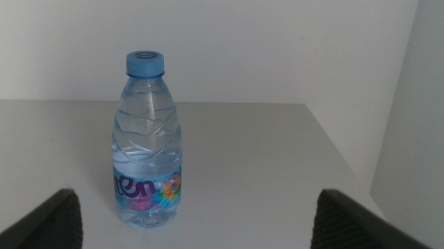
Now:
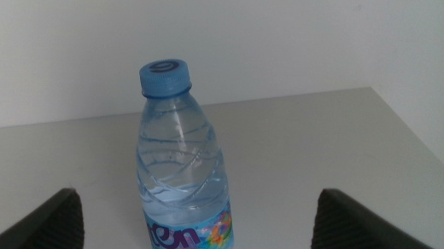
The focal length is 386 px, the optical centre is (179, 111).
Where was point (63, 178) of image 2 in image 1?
[37, 146]
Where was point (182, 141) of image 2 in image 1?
[152, 115]
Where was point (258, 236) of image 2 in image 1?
[199, 202]
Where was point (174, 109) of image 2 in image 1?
[149, 89]
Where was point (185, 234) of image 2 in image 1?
[145, 185]
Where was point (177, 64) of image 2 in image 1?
[155, 55]
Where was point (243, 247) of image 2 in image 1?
[187, 208]
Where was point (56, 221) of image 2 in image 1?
on the gripper
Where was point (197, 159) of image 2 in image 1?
[162, 128]
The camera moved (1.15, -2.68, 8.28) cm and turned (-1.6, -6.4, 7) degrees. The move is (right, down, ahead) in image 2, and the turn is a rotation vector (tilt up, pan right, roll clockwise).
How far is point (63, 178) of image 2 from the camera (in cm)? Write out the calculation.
Same point in image 1: (37, 146)
Lens distortion: small
Without the rotation = (37, 146) rotated by (1.6, 6.4, -7) degrees = (89, 148)
Disparity in y = 148 - 178 = -30 px
Pixels from centre = 148 - 111 = 37 px
Depth = (focal length * move down - pixels from centre * move ahead) / disparity = (386 * (-2.68) - 37 * 8.28) / (-30) = (-1034.48 - 306.36) / (-30) = -1340.84 / (-30) = 44.7 cm
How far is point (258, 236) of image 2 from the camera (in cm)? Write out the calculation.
Same point in image 1: (199, 202)
Lens distortion: small
Without the rotation = (199, 202) rotated by (1.6, 6.4, -7) degrees = (253, 186)
Disparity in y = 186 - 236 = -50 px
Pixels from centre = 186 - 111 = 75 px
Depth = (focal length * move down - pixels from centre * move ahead) / disparity = (386 * (-2.68) - 75 * 8.28) / (-50) = (-1034.48 - 621) / (-50) = -1655.48 / (-50) = 33.1 cm
